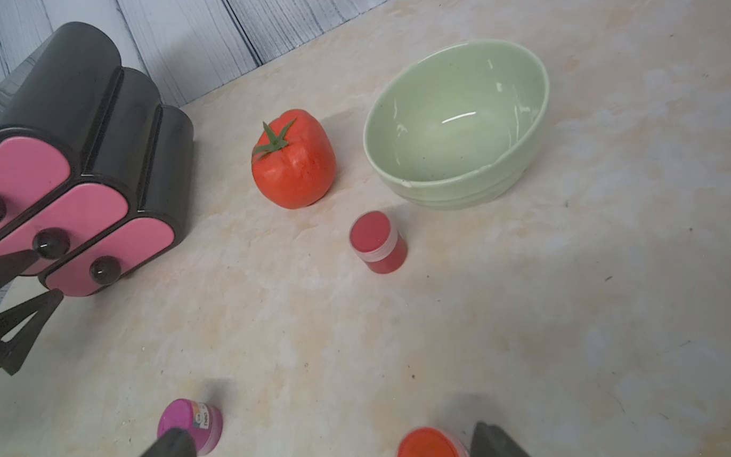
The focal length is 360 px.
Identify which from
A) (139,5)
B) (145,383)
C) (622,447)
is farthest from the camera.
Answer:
(139,5)

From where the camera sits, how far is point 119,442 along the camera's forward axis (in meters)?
0.295

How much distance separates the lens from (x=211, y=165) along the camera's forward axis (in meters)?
0.446

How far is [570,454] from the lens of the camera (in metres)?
0.179

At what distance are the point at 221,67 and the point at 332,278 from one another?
1.416 feet

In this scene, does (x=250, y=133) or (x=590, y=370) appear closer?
(x=590, y=370)

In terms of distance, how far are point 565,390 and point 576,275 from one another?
0.195 ft

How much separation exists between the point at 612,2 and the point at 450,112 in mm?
154

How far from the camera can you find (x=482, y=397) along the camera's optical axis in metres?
0.205

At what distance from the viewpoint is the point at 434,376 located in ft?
0.721

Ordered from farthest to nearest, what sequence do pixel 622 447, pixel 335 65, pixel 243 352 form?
pixel 335 65 > pixel 243 352 > pixel 622 447

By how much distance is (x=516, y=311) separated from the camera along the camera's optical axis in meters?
0.219

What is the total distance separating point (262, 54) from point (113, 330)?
1.319ft

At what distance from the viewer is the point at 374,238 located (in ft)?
0.802

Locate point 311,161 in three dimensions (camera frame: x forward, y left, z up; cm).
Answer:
(29.0, 4.5, 5.1)

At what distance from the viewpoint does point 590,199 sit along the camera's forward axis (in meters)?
0.232

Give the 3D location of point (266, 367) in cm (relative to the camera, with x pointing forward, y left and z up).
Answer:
(27.0, 7.7, -10.0)

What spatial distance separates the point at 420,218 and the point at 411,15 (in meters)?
0.256

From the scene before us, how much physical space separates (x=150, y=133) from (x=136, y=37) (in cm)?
23.6

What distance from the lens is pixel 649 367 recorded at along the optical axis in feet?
0.603

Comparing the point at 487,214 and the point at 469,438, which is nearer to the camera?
the point at 469,438

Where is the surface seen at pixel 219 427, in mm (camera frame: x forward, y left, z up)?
(258, 109, -138)

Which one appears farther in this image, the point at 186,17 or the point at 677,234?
the point at 186,17
